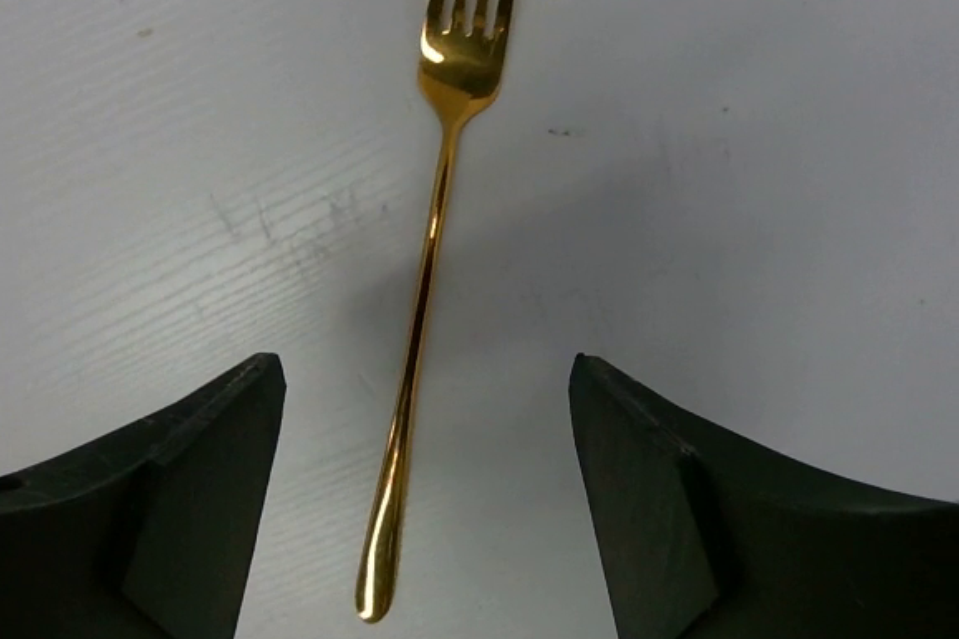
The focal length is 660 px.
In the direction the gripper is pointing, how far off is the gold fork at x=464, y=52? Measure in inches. 3.3 inches
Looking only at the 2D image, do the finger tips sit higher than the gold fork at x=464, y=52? No
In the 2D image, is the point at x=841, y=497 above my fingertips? No
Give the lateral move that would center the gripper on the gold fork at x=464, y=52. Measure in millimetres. Right by 11 millimetres
